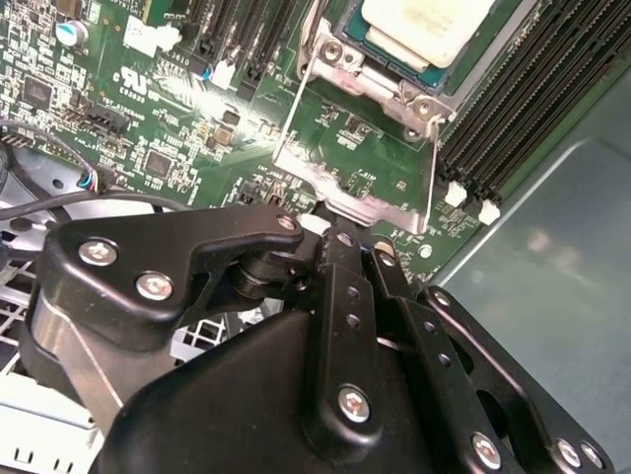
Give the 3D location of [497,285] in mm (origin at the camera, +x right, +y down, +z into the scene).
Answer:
(102, 28, 215)

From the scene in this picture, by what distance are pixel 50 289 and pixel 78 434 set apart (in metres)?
0.15

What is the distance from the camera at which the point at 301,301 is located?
103mm

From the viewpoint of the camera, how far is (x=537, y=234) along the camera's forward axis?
0.630 ft

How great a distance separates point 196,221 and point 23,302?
0.528 ft

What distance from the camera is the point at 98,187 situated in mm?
180

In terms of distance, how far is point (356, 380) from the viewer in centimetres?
6.7

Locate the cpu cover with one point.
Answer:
(347, 203)

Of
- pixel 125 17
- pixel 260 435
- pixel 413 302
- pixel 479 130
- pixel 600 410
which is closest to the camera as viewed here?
pixel 260 435

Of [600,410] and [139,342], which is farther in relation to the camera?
[600,410]

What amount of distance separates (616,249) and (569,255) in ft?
0.07

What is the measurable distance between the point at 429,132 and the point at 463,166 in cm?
2.4

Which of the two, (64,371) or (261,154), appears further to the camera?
(261,154)

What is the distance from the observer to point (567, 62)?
0.529ft

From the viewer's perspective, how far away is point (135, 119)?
18.0 cm

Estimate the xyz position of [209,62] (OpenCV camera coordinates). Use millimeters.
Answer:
(-41, -67, 152)

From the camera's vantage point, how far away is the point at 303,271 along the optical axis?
0.11 meters

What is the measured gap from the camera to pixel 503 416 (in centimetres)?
9.3
